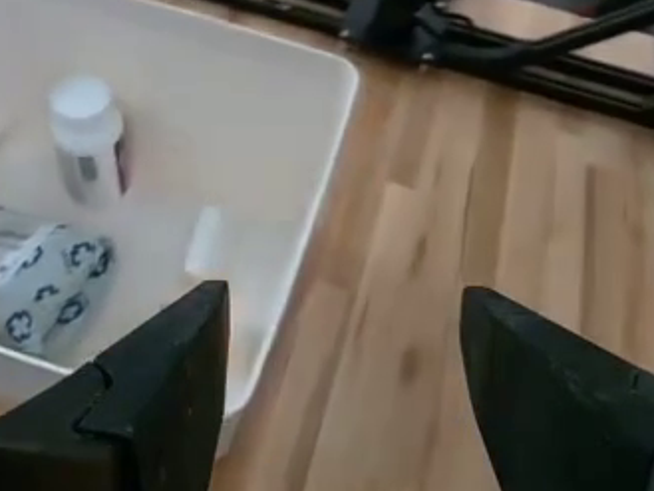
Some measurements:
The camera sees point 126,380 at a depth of 0.070 m.
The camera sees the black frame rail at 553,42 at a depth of 0.764 m.
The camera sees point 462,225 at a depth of 0.706 m.
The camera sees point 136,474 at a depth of 0.062 m.
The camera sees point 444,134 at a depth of 0.769 m.
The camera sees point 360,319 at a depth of 0.629 m.
